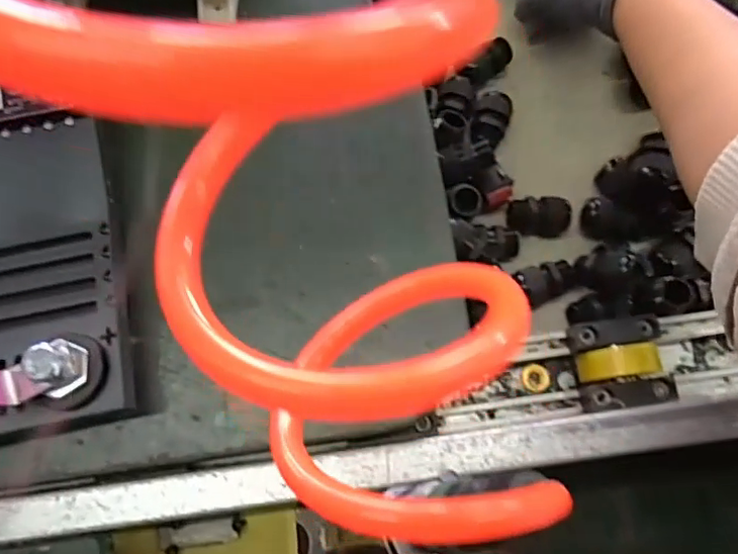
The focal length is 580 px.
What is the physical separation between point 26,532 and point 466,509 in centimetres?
26.4

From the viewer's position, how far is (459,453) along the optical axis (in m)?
0.307

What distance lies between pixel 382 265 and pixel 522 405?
12.8 centimetres

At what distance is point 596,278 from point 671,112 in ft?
0.366

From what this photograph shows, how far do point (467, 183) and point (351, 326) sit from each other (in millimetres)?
256

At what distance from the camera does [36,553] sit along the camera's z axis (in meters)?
0.293

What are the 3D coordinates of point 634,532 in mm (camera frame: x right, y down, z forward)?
(457, 440, 1003)

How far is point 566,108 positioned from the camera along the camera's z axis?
0.451 metres

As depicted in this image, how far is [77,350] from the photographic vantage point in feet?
0.951

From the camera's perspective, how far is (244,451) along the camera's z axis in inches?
12.00

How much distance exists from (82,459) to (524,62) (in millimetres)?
411

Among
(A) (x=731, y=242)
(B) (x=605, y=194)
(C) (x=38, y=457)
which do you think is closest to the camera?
(A) (x=731, y=242)

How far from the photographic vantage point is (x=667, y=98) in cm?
32.7

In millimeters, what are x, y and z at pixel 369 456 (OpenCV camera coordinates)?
(0, 95, 307)

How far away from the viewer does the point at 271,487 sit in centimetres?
30.3

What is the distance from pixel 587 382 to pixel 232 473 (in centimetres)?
21.3

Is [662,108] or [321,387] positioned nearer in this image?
[321,387]

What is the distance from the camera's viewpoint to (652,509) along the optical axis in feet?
3.224

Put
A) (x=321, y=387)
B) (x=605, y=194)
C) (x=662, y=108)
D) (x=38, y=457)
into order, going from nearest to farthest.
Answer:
(x=321, y=387) < (x=38, y=457) < (x=662, y=108) < (x=605, y=194)

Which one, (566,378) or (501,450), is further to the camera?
(566,378)

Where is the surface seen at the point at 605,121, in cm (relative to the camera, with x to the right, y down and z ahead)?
(18.0, -11.8, 44.3)

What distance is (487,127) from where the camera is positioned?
426 millimetres
